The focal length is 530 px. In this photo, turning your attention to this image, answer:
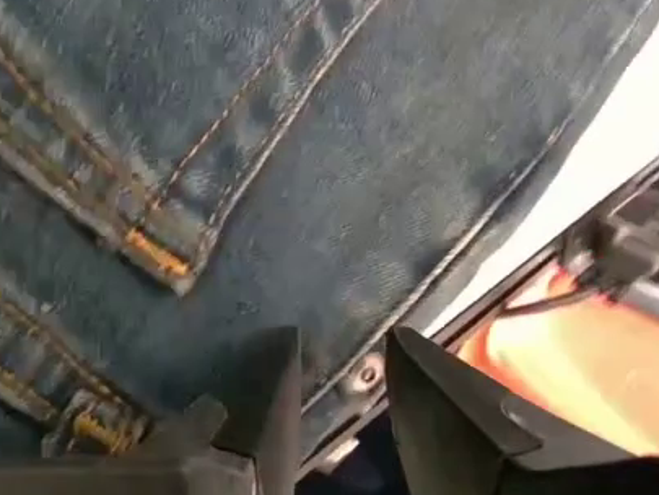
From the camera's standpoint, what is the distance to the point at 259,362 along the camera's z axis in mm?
87

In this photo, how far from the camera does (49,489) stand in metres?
0.034

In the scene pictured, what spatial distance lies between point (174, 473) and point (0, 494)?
0.040 ft

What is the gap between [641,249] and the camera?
0.971ft

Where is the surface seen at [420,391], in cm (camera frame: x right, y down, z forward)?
(1.4, 2.3, 8.4)

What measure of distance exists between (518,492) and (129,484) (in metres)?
0.041

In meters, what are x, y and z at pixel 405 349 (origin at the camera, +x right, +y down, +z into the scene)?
(0.013, 0.018, 0.093)

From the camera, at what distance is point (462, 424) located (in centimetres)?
6.9

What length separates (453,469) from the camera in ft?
0.235

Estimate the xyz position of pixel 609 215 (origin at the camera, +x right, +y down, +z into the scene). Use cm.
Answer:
(16.2, -1.8, 31.7)

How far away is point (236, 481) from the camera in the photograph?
4.9 centimetres

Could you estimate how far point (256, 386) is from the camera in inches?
3.00

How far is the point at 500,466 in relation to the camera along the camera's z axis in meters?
0.059

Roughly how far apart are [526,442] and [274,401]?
0.032 m

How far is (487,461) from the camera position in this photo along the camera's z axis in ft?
0.204

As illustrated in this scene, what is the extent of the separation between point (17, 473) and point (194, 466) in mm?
12
